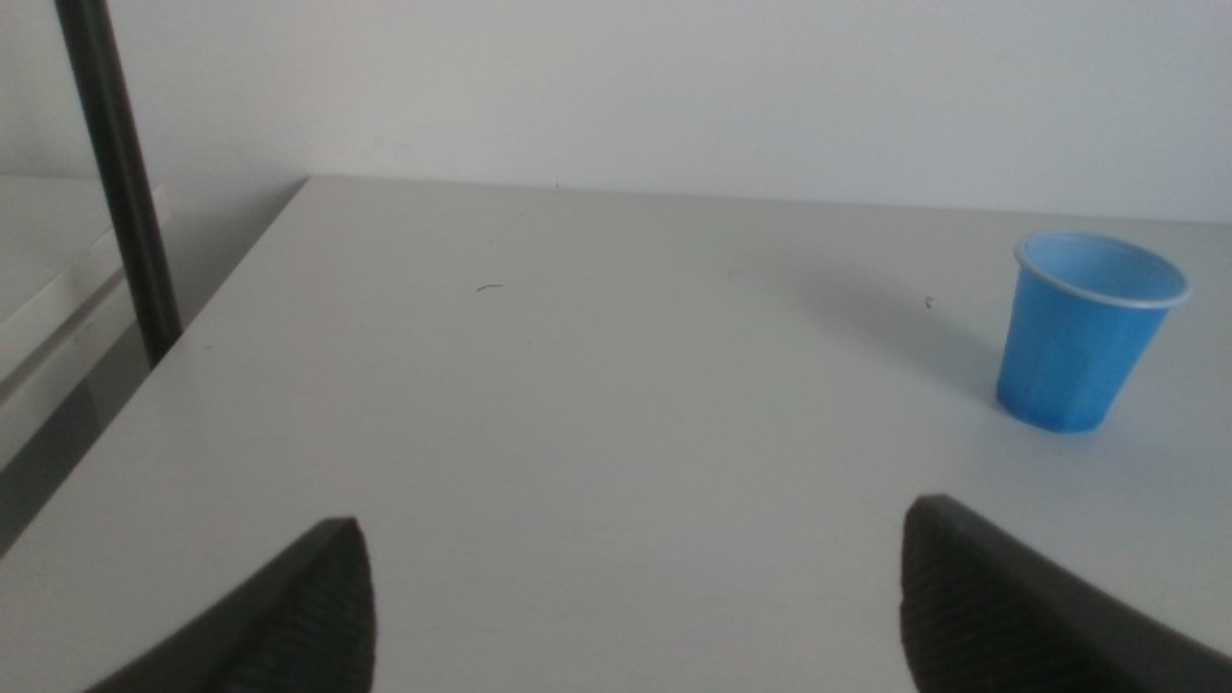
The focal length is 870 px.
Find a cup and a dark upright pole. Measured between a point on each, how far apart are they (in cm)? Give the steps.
Cup: pixel (1082, 328), depth: about 38.2 cm
Dark upright pole: pixel (114, 174), depth: about 37.8 cm
Offset across the image: about 42.5 cm
Depth offset = 38.2 - 37.8 = 0.4 cm
Total distance = sqrt(offset across the image^2 + depth offset^2) = sqrt(42.5^2 + 0.4^2) = 42.5 cm
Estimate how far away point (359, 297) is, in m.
0.487
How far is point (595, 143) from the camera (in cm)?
62.5
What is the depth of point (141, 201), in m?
0.394
